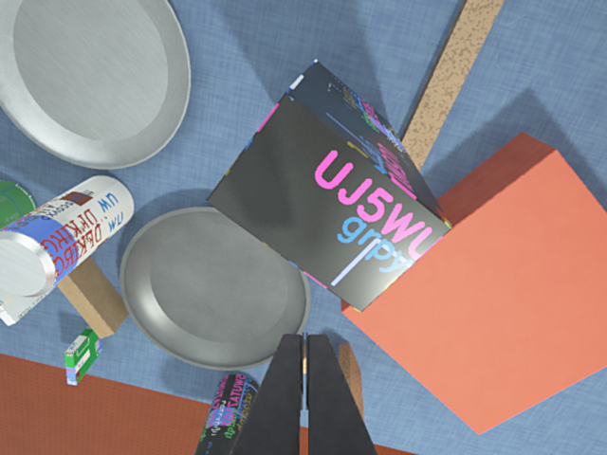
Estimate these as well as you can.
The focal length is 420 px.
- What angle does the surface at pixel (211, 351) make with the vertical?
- 57 deg
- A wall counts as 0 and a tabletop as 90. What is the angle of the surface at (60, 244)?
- 0 deg
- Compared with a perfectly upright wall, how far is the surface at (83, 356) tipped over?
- 0 deg
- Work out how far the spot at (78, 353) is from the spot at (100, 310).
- 5.8 cm
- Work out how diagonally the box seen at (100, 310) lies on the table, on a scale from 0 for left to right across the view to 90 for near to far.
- 64 deg
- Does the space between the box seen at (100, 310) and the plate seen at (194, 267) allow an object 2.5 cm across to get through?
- No
